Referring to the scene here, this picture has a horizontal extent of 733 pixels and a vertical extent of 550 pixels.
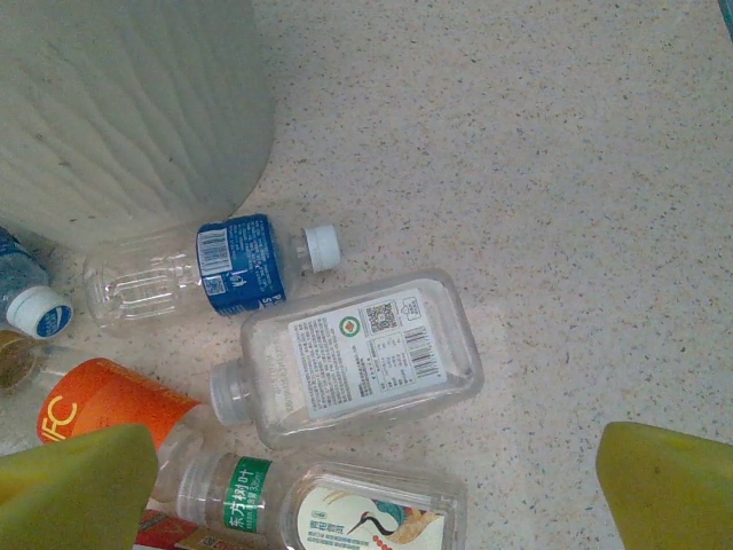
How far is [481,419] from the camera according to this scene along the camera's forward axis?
30.8cm

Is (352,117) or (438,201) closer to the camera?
(438,201)

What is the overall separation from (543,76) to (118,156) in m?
0.351

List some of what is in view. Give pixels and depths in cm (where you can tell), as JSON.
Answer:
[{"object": "blue-labelled bottle", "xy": [219, 274], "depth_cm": 27.5}, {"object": "orange-labelled bottle", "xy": [104, 418]}, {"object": "green-banded bottle", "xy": [242, 487], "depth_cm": 24.9}, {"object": "speckled table", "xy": [515, 138], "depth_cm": 37.6}, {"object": "flat bottle", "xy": [356, 356], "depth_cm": 27.0}]

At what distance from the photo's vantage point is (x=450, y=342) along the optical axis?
27.0 cm

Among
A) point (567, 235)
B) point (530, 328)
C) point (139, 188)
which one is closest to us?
point (139, 188)

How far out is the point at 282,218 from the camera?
35.2cm

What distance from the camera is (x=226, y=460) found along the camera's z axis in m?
0.262

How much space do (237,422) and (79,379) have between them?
0.312ft

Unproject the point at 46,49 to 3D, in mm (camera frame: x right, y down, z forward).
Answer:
(-115, -82, 158)

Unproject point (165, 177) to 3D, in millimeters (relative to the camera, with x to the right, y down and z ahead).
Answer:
(-118, -60, 259)

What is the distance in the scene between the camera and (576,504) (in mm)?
292

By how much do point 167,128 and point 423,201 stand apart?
0.640 feet

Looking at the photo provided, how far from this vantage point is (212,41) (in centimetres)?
22.6

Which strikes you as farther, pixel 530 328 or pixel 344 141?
pixel 344 141

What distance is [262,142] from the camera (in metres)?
0.344

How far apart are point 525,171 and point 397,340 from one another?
192mm

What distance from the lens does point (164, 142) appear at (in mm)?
237
